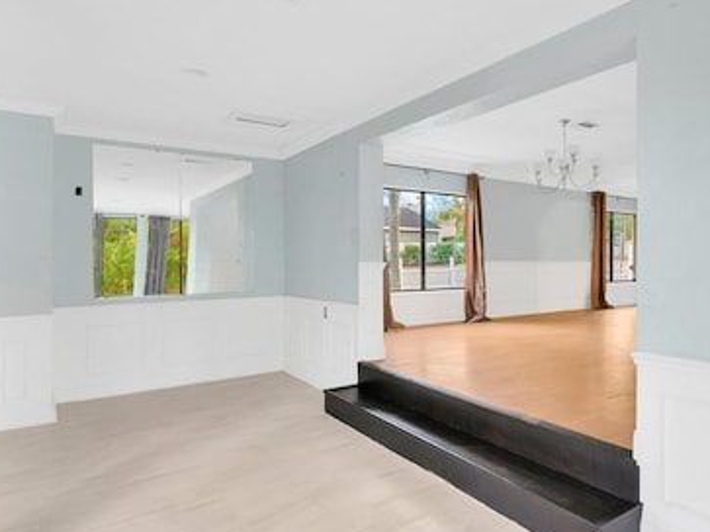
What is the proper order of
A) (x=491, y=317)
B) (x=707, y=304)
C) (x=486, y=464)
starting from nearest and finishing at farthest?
(x=707, y=304) < (x=486, y=464) < (x=491, y=317)

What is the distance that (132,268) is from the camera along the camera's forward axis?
570cm

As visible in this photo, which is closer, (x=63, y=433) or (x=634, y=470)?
(x=634, y=470)

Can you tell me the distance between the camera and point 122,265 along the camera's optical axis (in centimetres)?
565

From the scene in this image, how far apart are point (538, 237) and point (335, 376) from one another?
4785mm

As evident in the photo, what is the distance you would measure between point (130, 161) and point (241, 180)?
1.07m

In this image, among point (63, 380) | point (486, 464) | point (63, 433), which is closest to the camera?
point (486, 464)

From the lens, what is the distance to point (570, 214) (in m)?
8.67

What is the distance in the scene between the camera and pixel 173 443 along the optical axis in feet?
13.3

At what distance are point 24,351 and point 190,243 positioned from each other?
1.72 meters

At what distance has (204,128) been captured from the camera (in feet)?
17.4

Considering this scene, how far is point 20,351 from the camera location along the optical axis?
4739mm

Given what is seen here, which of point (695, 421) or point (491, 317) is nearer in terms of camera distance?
point (695, 421)

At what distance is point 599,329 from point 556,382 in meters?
3.30

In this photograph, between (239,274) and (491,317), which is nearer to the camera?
(239,274)

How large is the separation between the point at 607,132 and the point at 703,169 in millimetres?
3641

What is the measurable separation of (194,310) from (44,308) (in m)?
1.37

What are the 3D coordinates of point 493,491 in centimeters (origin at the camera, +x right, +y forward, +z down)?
(73, 267, 117)

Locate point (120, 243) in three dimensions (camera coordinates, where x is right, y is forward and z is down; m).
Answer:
(-2.21, 5.63, -0.23)

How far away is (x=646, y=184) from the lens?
2124mm

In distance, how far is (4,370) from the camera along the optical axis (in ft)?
15.3

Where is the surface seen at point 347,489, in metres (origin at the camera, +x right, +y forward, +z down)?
(-0.02, 3.06, 1.26)

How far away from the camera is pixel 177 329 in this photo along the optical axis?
19.1ft
